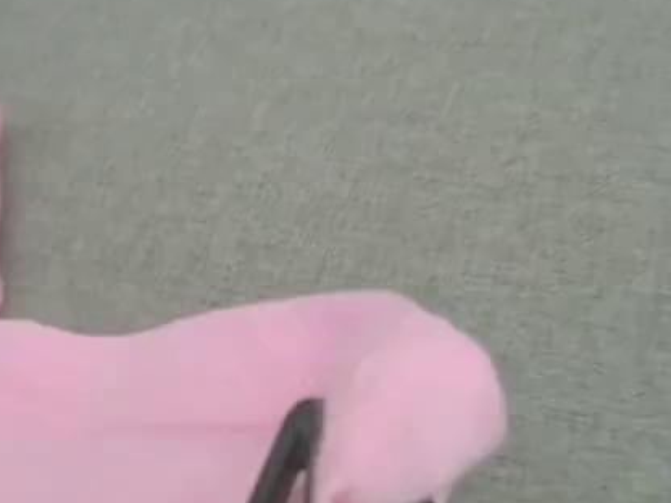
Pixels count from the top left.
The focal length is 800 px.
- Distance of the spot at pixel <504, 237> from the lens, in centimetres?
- 18.6 centimetres
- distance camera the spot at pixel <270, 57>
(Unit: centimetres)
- 23.4 centimetres
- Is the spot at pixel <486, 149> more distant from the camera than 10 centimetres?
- yes
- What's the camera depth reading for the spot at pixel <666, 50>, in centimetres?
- 21.4 centimetres
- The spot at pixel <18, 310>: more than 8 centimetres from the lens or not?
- yes
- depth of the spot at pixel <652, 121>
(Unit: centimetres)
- 20.0 centimetres
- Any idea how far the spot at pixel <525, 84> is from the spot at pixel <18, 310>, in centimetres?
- 14.0 centimetres
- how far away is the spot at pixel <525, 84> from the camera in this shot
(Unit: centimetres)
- 21.3 centimetres
